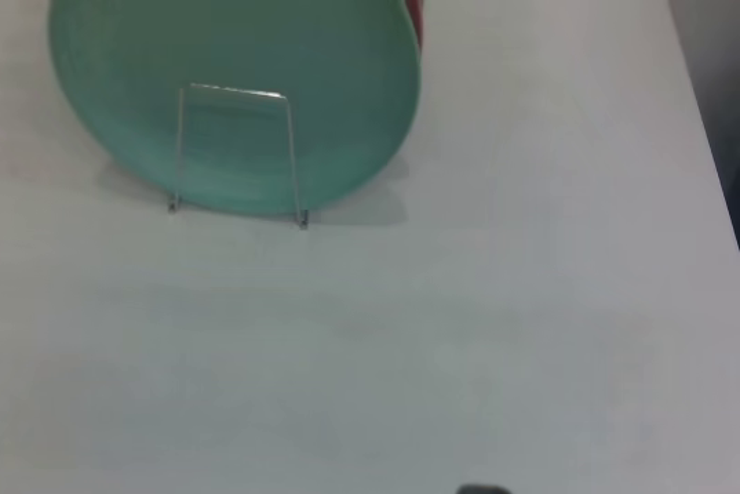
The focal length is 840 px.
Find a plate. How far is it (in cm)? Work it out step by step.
Pixel: (341, 58)
Opposite edges: (73, 106), (415, 106)
Size in the image = 415 − 73 = 342 px
True size ≈ 20.5 cm
Distance from the camera = focal length × true size / size in the image = 840 × 20.5 / 342 = 50.4 cm
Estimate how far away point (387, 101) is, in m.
0.508
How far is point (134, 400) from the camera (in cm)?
46.6
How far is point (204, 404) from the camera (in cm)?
46.7
